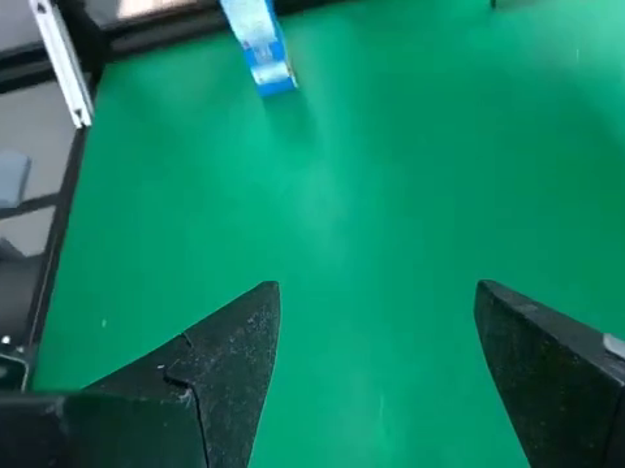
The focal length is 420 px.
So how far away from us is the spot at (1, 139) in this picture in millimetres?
565 mm
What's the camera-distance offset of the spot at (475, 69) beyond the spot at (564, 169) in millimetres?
85 mm
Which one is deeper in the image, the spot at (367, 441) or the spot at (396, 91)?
the spot at (396, 91)
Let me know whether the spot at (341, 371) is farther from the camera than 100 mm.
yes
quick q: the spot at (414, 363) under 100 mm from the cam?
no
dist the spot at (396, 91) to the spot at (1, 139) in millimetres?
498 mm
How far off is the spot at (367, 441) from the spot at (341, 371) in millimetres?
49 mm
